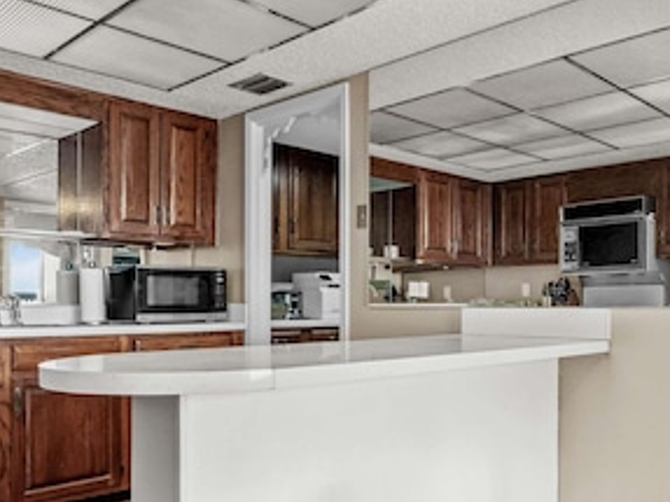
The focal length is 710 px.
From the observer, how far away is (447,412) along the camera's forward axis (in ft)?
7.15

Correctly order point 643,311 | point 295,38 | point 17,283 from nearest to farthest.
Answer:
point 643,311
point 295,38
point 17,283

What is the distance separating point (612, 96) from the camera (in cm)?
283

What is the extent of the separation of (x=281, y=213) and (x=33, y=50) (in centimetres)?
170

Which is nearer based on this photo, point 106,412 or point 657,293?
point 657,293

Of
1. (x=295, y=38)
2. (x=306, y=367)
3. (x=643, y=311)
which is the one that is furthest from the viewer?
(x=295, y=38)

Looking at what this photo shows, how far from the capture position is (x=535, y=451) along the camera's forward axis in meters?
2.51

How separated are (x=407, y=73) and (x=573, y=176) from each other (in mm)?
935

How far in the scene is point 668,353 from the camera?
2269 mm

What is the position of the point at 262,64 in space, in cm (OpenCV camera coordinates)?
(-31, -87, 358)

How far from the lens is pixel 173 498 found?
5.21 ft

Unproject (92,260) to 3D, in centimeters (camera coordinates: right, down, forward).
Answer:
(-137, 7, 448)

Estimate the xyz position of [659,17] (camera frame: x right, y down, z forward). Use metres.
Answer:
(1.16, -0.84, 2.46)

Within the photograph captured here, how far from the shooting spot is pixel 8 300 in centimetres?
415

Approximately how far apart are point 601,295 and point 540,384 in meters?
0.42

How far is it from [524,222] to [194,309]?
207 centimetres

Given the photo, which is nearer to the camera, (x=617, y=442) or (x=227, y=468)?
(x=227, y=468)

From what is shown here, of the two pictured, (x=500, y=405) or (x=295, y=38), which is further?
(x=295, y=38)

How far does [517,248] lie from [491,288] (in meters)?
0.21

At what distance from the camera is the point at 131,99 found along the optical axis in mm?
4252

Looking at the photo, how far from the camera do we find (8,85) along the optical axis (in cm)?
390

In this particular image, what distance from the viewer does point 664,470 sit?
2248mm

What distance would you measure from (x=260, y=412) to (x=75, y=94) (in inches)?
113
